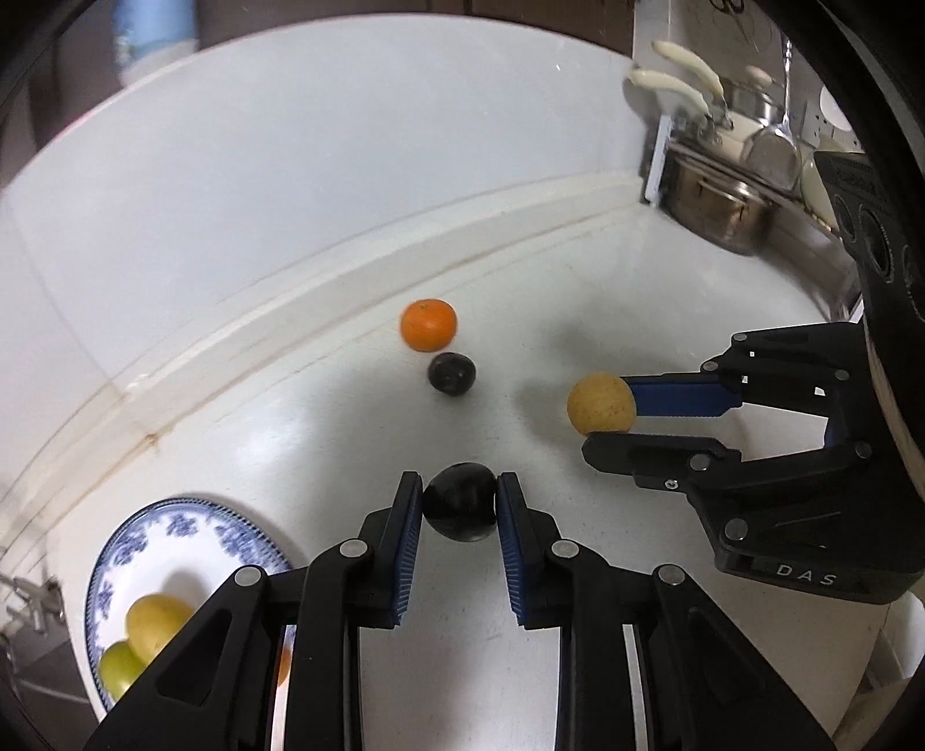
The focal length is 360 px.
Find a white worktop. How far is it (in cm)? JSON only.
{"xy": [578, 289], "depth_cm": 31.3}
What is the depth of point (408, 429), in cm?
22.2
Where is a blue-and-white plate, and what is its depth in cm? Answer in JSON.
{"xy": [174, 532], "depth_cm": 16.1}
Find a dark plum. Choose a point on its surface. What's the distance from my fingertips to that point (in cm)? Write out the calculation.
Where the fingertips would meet: pixel (458, 484), depth: about 13.1 cm
Dark plum: pixel (461, 504), depth: about 11.7 cm
Forward = object depth - fingertip depth = 11.7 - 13.1 = -1.4 cm
Right of the fingertips: about 0.1 cm
Down from the fingertips: about 0.3 cm
Straight-line distance = sqrt(forward^2 + right^2 + down^2) = sqrt((-1.4)^2 + 0.1^2 + 0.3^2) = 1.4 cm
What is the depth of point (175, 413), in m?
0.223
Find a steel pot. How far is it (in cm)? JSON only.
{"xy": [711, 208], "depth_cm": 36.9}
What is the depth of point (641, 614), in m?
0.062
